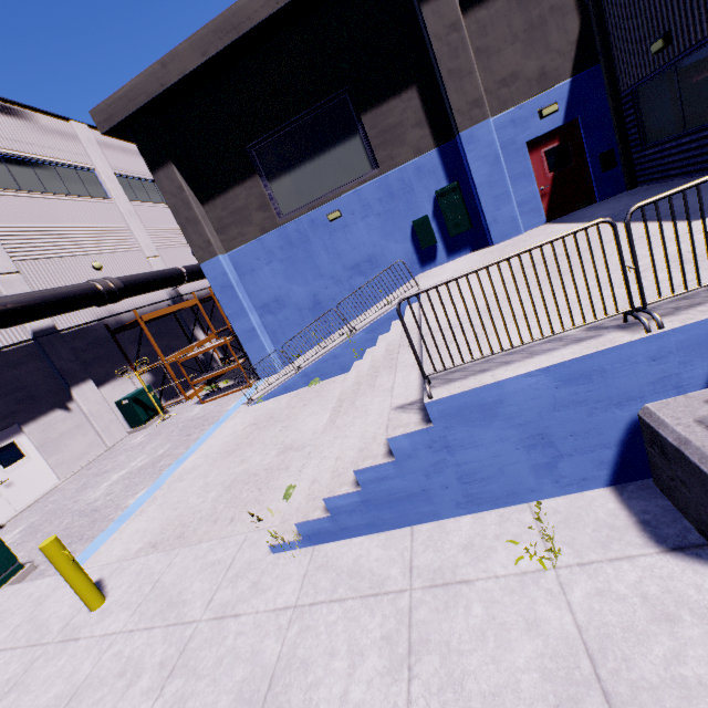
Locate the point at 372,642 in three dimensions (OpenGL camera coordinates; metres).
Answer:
(0.15, -2.42, -2.98)

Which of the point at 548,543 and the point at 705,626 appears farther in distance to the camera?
the point at 548,543

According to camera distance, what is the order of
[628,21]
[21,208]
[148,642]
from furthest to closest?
[21,208]
[628,21]
[148,642]

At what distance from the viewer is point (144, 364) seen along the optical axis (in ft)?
49.0

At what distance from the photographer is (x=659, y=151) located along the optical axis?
9047mm

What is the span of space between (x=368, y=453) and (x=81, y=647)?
431cm

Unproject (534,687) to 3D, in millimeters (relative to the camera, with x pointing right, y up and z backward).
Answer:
(1172, -2160, -2293)

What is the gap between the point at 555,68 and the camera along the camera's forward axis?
9953mm

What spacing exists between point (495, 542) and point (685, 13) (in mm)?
10751

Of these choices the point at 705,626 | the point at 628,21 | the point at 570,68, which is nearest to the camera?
the point at 705,626

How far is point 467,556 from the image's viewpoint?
11.0 ft

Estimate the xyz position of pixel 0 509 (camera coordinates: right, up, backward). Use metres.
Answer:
(-11.08, -4.87, -11.09)

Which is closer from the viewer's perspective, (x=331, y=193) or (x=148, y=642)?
(x=148, y=642)

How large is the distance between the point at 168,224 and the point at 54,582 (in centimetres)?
2217

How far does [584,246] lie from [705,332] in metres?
4.39

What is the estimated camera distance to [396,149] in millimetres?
11523

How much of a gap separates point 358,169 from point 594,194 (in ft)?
24.4

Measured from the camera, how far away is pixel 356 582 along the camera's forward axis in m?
3.58

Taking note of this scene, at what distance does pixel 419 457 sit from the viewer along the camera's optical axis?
3650mm

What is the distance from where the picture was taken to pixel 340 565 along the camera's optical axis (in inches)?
152

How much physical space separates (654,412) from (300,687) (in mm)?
3661

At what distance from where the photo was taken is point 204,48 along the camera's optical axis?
10602 millimetres

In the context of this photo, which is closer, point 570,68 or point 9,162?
point 570,68
